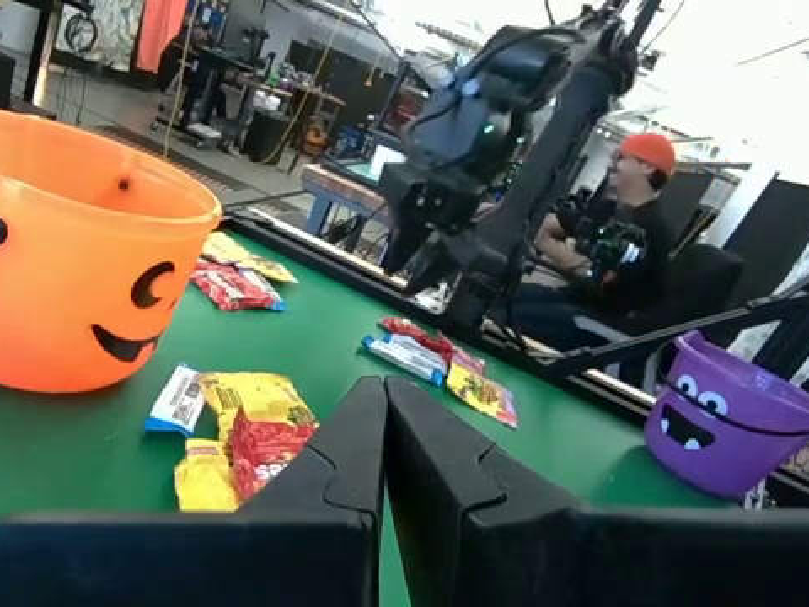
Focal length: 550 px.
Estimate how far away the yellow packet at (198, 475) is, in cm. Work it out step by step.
Physical size ≈ 3.3 cm
Edge pixels: (174, 475), (231, 475)
Apparent size = 231 − 174 = 57 px
Depth = focal length × physical size / apparent size = 550 × 3.3 / 57 = 31.8 cm
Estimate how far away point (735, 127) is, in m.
4.635
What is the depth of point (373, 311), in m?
0.723
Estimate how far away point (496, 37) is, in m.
0.498
